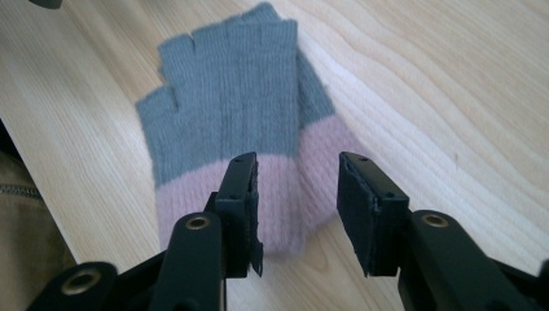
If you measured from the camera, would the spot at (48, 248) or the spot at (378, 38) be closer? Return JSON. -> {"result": "spot at (378, 38)"}
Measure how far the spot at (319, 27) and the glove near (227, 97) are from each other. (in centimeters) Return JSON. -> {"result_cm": 8.7}
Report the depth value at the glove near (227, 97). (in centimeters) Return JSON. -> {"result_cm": 17.4}
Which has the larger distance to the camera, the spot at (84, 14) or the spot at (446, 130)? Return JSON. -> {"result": "spot at (84, 14)"}
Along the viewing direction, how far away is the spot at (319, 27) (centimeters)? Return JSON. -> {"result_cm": 20.0}
